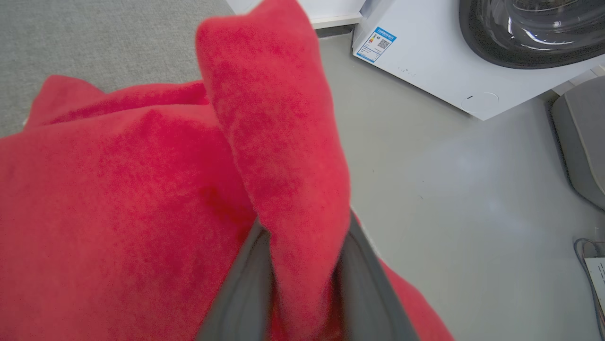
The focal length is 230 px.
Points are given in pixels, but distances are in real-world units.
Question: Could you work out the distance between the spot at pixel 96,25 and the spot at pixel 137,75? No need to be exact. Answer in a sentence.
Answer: They're about 47 millimetres apart.

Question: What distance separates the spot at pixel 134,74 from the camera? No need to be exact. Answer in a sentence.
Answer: That's 142 millimetres.

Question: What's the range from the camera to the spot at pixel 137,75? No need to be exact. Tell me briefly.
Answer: About 143 millimetres.

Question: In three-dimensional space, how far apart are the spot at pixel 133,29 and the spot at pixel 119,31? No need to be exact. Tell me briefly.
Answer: Straight line: 8 millimetres.

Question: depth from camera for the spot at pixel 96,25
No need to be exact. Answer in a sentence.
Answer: The depth is 144 millimetres.

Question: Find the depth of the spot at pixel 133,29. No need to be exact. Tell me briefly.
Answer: About 154 millimetres.

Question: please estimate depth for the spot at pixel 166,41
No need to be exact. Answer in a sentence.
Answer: The spot at pixel 166,41 sits about 162 millimetres away.

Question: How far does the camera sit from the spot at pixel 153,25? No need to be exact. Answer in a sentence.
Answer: I'd estimate 163 millimetres.

